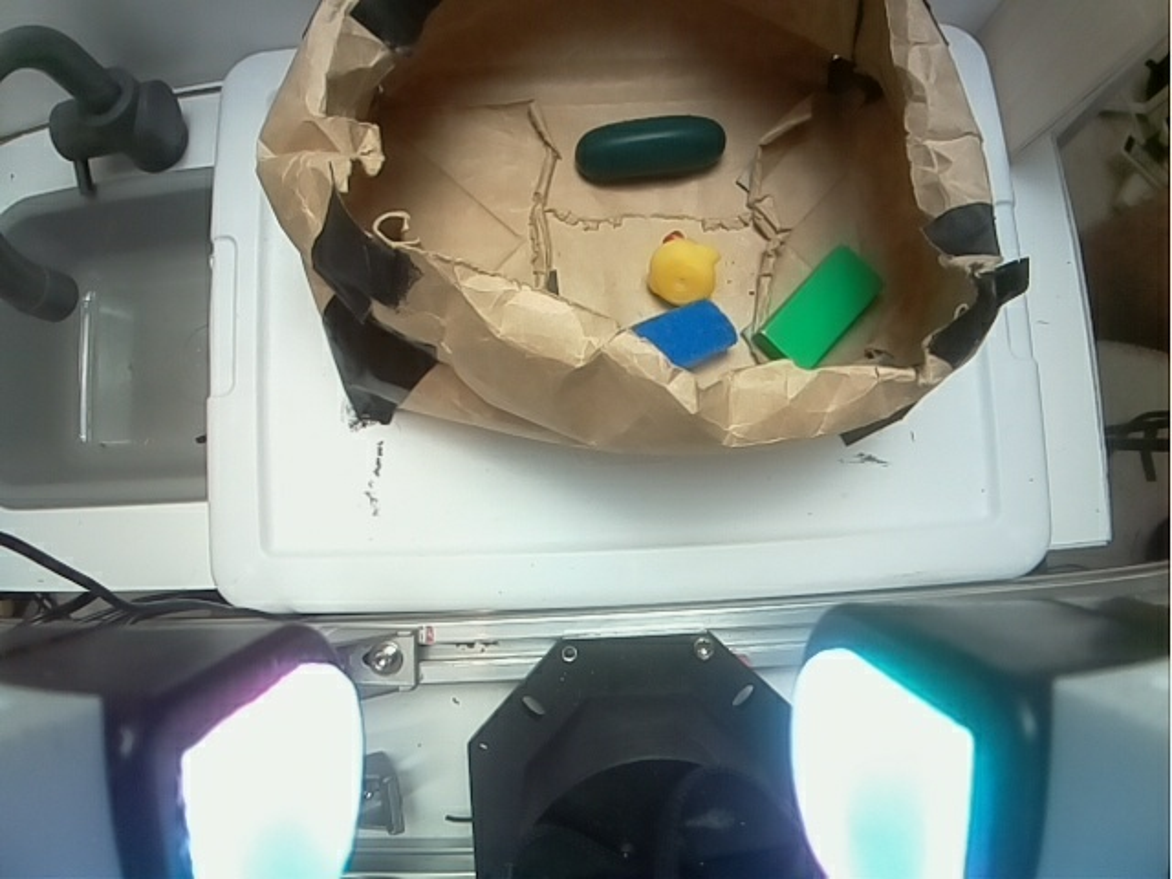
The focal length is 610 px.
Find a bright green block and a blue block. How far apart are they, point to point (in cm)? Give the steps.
Bright green block: pixel (845, 284), depth ≈ 28.3 cm
Blue block: pixel (689, 334), depth ≈ 28.1 cm
Difference in the image plane ≈ 8.0 cm
Depth difference = 28.3 - 28.1 = 0.2 cm
Straight-line distance = sqrt(difference in the image plane^2 + depth difference^2) = sqrt(8.0^2 + 0.2^2) = 8.0 cm
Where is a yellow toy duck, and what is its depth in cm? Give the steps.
Position in the image: (682, 275)
Edge pixels: (652, 257), (715, 286)
Size in pixels = sqrt((715 - 652)^2 + (286 - 257)^2) = 69 px
Physical size ≈ 3.3 cm
Depth = focal length * physical size / size in pixels = 610 * 3.3 / 69 = 29.2 cm
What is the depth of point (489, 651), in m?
0.30
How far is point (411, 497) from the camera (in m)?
0.30
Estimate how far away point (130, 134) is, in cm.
31.1
